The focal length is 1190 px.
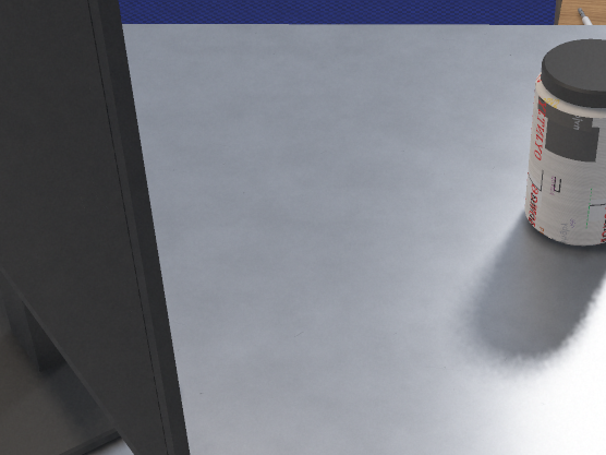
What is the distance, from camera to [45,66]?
52.4 cm

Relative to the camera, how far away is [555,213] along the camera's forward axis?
950 millimetres

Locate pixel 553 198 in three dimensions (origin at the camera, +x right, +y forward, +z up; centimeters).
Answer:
(19.8, 94.3, 2.3)

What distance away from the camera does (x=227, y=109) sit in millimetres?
1154

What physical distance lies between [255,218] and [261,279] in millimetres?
81

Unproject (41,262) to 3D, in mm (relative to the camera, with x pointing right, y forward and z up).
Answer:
(-148, 678, -20)

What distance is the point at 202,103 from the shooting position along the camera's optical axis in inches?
45.90

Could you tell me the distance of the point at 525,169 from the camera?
1.05 m

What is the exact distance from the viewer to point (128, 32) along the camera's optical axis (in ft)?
4.22

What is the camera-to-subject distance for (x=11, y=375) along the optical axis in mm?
865

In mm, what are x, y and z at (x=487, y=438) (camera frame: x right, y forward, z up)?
(126, 809, -143)

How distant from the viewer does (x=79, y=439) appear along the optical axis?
32.01 inches

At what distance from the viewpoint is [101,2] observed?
437 mm
